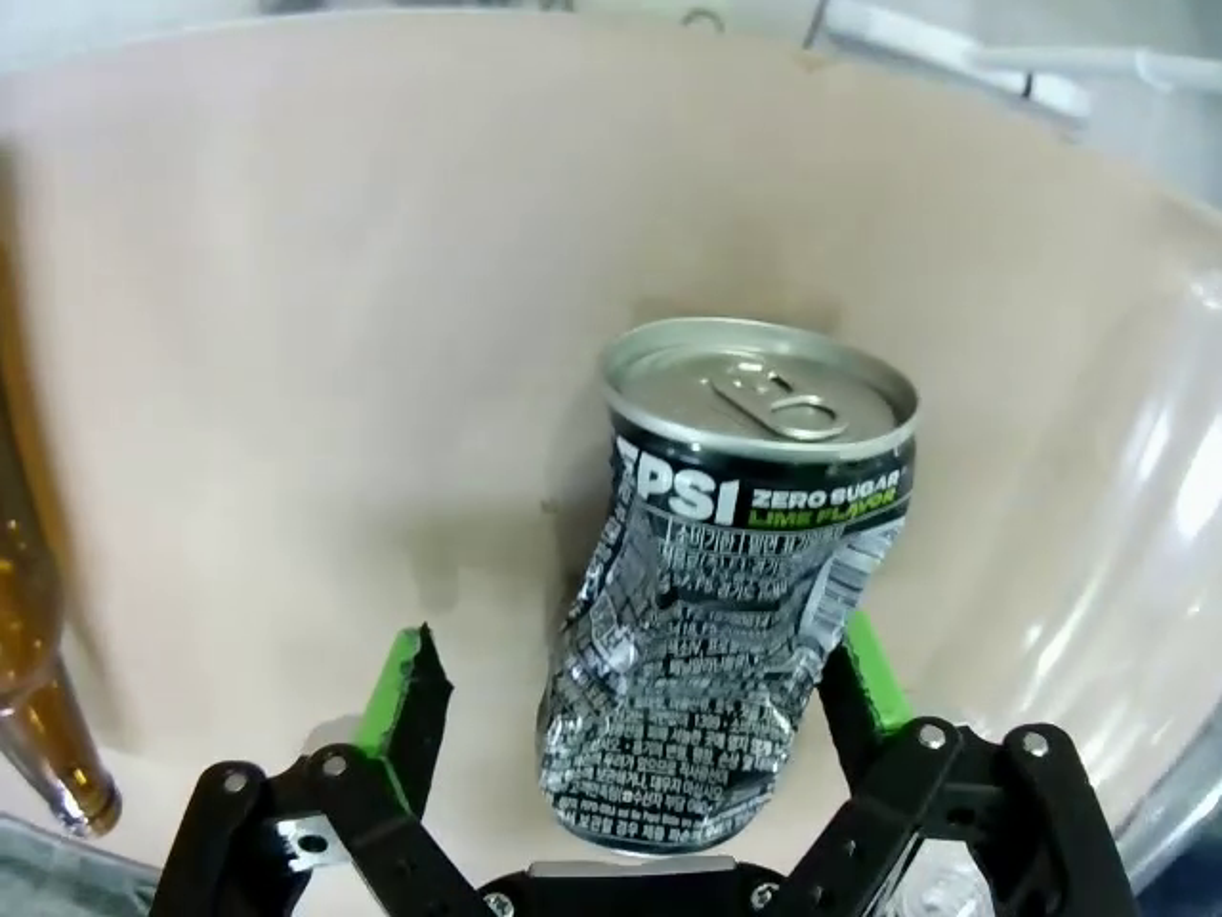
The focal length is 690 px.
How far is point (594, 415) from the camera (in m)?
0.129
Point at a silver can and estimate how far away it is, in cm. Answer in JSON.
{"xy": [766, 453], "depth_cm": 8.9}
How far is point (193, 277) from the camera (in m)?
0.111
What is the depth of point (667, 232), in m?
0.113
